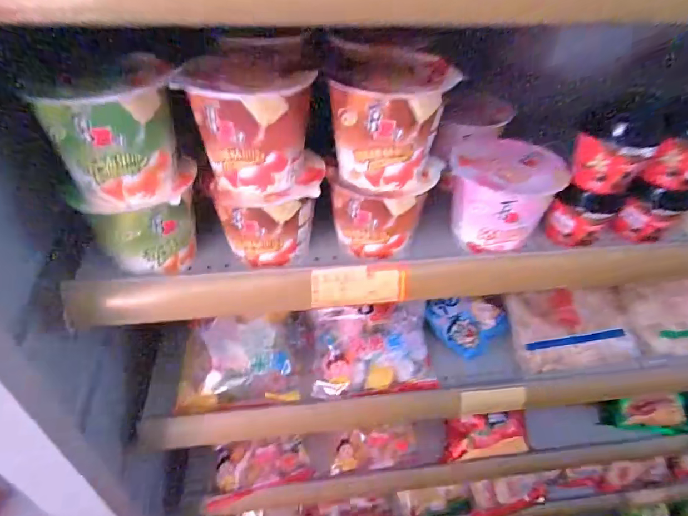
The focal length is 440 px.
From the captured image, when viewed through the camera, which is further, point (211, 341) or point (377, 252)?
point (211, 341)

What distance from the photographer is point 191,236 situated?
406mm

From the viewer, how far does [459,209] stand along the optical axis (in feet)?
1.380

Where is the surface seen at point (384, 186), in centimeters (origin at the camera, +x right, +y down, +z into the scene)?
(3.4, -5.9, 36.3)

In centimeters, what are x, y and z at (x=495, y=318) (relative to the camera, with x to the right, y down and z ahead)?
(21.9, 8.7, 63.6)

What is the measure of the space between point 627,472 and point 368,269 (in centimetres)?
101.0

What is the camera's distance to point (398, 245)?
410 millimetres

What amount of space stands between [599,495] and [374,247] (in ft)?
3.468

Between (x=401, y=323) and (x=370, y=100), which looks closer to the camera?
(x=370, y=100)

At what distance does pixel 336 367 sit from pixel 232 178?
0.298 m

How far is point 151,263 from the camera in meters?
0.382

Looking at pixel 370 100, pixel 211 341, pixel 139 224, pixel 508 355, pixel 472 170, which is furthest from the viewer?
pixel 508 355

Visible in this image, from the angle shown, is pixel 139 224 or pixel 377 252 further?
pixel 377 252

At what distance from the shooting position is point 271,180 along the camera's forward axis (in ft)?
1.164

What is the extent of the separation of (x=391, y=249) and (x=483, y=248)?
0.091 metres

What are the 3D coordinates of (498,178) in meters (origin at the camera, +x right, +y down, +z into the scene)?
(0.140, -0.072, 0.398)

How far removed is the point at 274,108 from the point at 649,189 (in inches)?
14.54

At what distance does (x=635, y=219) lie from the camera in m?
0.454

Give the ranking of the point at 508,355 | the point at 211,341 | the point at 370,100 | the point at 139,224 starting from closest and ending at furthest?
the point at 370,100 < the point at 139,224 < the point at 211,341 < the point at 508,355

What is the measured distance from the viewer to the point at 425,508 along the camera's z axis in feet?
3.106

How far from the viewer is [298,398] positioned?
56.9cm

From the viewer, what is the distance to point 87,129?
0.956ft

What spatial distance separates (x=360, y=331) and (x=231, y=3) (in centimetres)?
41.6
